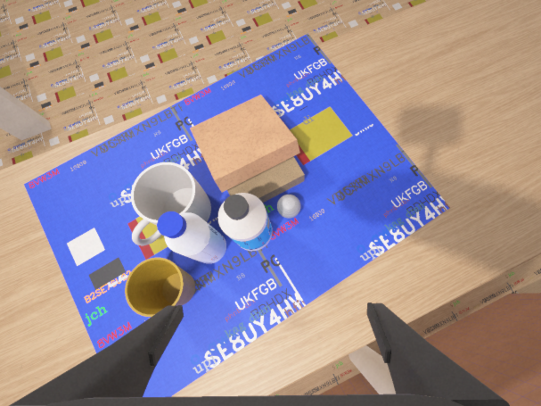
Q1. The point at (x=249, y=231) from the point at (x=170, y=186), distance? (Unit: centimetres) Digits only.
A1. 20.2

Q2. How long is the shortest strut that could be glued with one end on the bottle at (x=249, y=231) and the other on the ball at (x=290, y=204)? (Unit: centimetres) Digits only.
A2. 2.0

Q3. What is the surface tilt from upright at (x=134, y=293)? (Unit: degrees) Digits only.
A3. 8

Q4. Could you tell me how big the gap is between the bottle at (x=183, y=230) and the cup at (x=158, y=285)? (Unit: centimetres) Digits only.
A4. 1.5

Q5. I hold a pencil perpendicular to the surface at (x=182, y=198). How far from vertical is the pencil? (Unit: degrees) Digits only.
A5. 0

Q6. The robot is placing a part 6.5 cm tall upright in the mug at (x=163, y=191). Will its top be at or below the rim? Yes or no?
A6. yes

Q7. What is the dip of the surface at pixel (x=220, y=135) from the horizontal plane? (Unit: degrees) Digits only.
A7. 20

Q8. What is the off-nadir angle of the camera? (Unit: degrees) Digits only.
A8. 18

